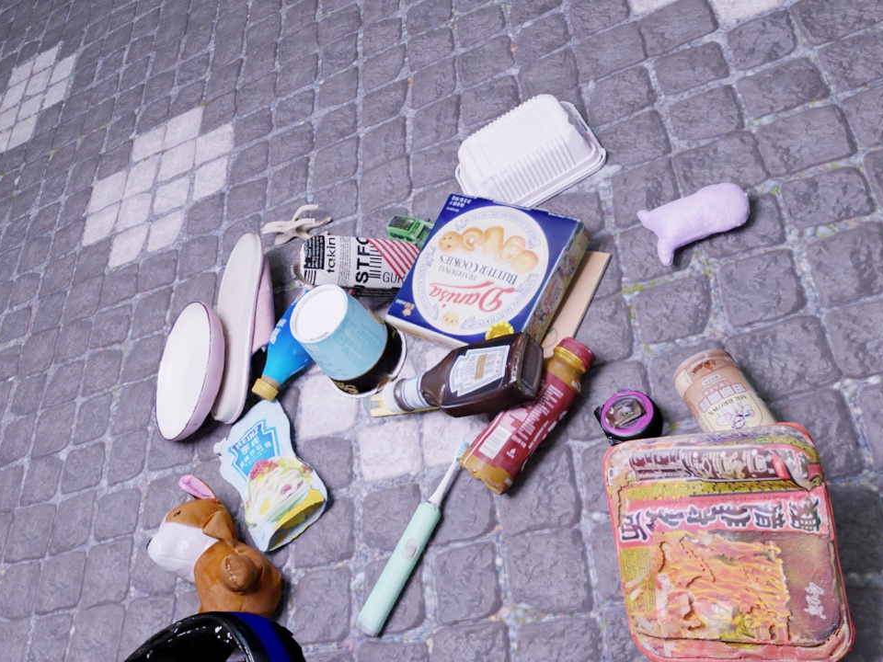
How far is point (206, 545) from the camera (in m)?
0.898
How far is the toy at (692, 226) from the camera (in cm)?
89.5
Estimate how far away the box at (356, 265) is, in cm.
104.8
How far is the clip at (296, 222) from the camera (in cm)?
121.4
